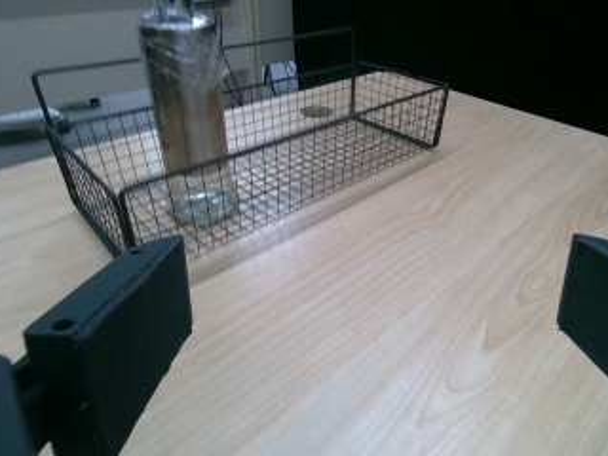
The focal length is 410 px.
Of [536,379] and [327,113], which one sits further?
[327,113]

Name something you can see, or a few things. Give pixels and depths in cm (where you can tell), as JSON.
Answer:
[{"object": "small dark round disc", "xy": [316, 111], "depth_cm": 59.5}, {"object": "metallic bottle", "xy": [185, 105], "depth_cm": 30.8}, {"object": "black wire basket", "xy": [401, 107]}]

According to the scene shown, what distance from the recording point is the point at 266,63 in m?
1.777

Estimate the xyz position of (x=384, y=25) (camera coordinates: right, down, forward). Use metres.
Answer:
(0.300, -0.748, 1.502)

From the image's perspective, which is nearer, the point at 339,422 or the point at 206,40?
the point at 339,422

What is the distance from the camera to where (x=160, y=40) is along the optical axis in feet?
0.930

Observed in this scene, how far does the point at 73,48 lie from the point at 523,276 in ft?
4.892

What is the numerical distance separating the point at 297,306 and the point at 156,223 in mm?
156

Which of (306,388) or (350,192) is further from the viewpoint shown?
(350,192)

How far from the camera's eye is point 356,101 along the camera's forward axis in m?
0.630

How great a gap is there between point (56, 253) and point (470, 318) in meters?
0.321

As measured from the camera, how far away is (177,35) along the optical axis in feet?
0.924

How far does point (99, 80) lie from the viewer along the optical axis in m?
1.427

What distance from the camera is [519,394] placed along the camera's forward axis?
0.235m

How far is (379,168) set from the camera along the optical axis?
1.501 ft

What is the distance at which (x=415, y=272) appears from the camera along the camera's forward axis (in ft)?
1.051

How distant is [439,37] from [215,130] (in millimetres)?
1223

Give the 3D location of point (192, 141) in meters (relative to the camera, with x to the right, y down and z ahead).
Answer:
(-0.085, -0.067, 0.324)
